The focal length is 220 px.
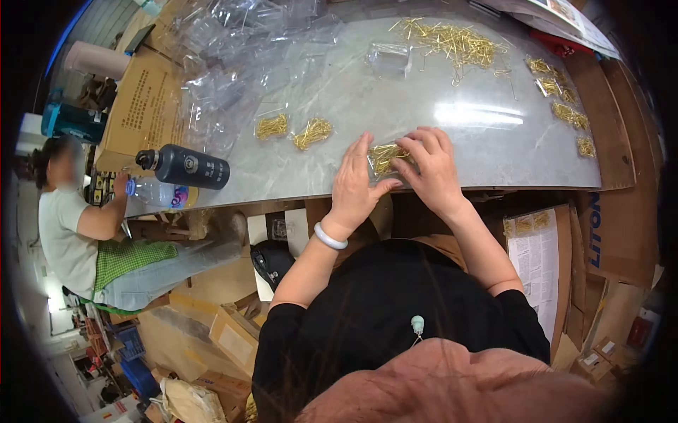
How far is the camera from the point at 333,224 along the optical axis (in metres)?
0.342

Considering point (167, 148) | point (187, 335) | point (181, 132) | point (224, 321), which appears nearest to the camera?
point (167, 148)

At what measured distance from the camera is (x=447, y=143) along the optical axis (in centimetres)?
29.0

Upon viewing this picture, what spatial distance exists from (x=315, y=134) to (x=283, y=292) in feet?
0.948

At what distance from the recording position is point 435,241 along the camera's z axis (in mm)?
466

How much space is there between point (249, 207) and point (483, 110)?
1.211 m

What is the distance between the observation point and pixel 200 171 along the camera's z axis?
0.339 m

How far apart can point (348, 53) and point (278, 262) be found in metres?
0.590

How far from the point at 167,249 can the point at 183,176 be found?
54.9cm

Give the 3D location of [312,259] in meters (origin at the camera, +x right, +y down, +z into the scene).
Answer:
(-0.047, 0.068, 0.347)

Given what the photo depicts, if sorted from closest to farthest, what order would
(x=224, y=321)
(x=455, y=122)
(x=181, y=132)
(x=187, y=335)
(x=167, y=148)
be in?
(x=167, y=148) → (x=455, y=122) → (x=181, y=132) → (x=224, y=321) → (x=187, y=335)

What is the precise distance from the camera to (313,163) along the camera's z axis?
38.6 cm

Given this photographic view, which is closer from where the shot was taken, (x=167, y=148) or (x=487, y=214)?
(x=167, y=148)

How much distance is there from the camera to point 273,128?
0.391m

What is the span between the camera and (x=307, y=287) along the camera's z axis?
13.54 inches

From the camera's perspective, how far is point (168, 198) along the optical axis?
39.0cm

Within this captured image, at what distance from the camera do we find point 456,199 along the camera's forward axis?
11.41 inches

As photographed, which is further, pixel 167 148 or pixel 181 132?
pixel 181 132

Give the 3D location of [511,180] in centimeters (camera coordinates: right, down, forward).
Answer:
(31.6, -6.8, 30.8)

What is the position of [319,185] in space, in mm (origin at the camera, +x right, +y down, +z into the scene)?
(-40, -56, 384)

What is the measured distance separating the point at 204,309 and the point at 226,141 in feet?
4.928

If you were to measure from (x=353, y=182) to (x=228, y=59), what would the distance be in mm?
477

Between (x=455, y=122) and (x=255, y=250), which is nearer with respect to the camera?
(x=455, y=122)
